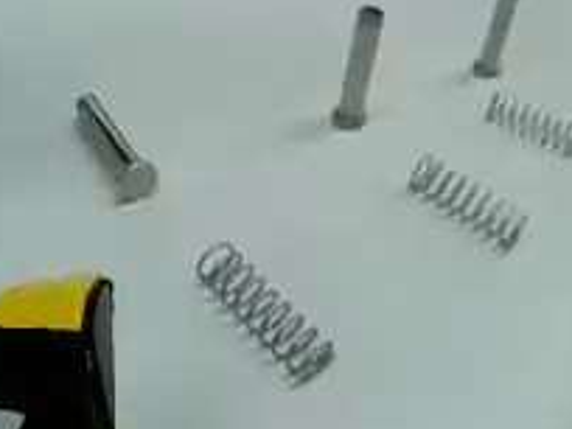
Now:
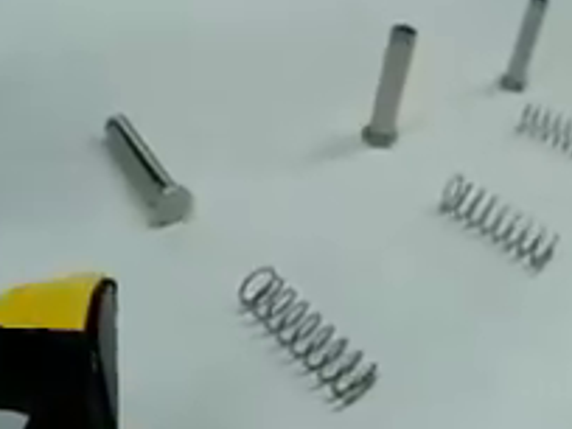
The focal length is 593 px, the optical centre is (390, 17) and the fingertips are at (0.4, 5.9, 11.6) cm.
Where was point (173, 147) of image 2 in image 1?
[141, 129]
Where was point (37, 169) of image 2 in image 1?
[11, 150]
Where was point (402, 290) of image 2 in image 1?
[365, 269]
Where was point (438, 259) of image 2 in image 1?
[406, 240]
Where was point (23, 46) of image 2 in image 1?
[3, 32]
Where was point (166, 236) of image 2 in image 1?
[131, 213]
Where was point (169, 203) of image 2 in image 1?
[134, 179]
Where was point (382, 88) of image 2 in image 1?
[351, 71]
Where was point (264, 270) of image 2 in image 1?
[222, 246]
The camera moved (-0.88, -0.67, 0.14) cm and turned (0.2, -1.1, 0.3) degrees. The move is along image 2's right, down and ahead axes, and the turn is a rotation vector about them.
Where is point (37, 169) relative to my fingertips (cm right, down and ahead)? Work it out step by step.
In image 1: (11, 150)
Lens distortion: too large to triangulate
Depth ≈ 20.5 cm
Right of the camera ≈ -14.3 cm
Down from the camera ≈ 6.2 cm
Offset = (right, down, depth) − fingertips = (-14.3, 6.2, 20.5) − (0.4, 5.9, 11.6) = (-14.7, 0.3, 8.9) cm
Would closing now pinch that exact spot? no
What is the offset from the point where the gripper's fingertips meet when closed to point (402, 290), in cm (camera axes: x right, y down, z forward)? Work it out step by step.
In image 1: (365, 269)
Lens distortion: too large to triangulate
Depth ≈ 19.6 cm
Right of the camera ≈ 0.4 cm
Down from the camera ≈ 9.8 cm
Offset = (right, down, depth) − fingertips = (0.4, 9.8, 19.6) − (0.4, 5.9, 11.6) = (0.0, 3.9, 8.0) cm
Would closing now pinch that exact spot? no
